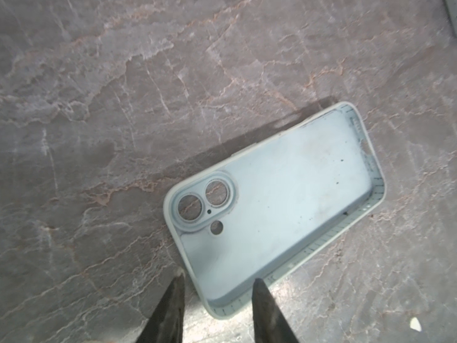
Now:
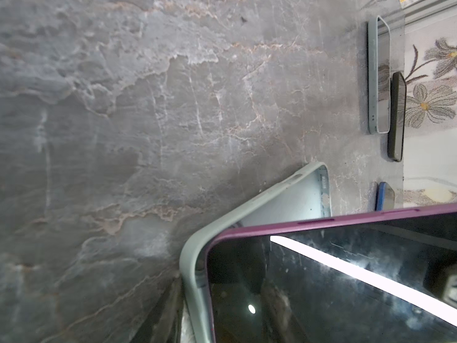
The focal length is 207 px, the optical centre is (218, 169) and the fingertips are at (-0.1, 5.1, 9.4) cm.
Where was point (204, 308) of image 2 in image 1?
[186, 256]
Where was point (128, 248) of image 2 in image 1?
[119, 215]
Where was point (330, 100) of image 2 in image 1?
[354, 26]
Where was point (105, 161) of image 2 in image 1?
[89, 153]
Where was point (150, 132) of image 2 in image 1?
[120, 124]
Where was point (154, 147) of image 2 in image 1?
[125, 135]
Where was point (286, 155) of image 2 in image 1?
[286, 109]
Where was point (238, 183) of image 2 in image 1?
[221, 149]
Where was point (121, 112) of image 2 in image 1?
[94, 115]
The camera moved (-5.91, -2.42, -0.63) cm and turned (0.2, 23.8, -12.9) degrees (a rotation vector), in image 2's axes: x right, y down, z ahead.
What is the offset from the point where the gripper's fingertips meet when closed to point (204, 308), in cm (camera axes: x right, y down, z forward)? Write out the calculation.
In image 1: (186, 256)
Lens distortion: small
With the camera's turn undone = (186, 256) rotated by (-0.2, -23.8, 12.9) degrees = (62, 252)
Parallax in x = 62 − 204 = -142 px
Pixels from centre = 62 − 218 = -156 px
Depth = (focal length × move right − pixels from centre × move ahead) / parallax = (207 × (-5.91) − (-156) × (-0.63)) / (-142) = (-1223.37 − 98.28) / (-142) = -1321.65 / (-142) = 9.3 cm
Right of the camera ≈ -0.7 cm
Down from the camera ≈ 5.9 cm
Offset = (right, down, depth) − fingertips = (-0.7, 5.9, 9.3) − (-0.1, 5.1, 9.4) = (-0.6, 0.8, -0.1) cm
Between the fingers? yes
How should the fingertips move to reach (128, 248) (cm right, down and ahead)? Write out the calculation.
In image 1: (119, 215)
Lens distortion: small
With the camera's turn undone = (119, 215) rotated by (-0.2, -23.8, 12.9) degrees = (-36, 189)
Parallax in x = -36 − 128 = -164 px
Pixels from centre = -36 − 218 = -254 px
Depth = (focal length × move right − pixels from centre × move ahead) / parallax = (207 × (-5.91) − (-254) × (-0.63)) / (-164) = (-1223.37 − 160.02) / (-164) = -1383.39 / (-164) = 8.4 cm
Right of the camera ≈ -3.7 cm
Down from the camera ≈ 3.0 cm
Offset = (right, down, depth) − fingertips = (-3.7, 3.0, 8.4) − (-0.1, 5.1, 9.4) = (-3.6, -2.1, -1.0) cm
Between the fingers? no
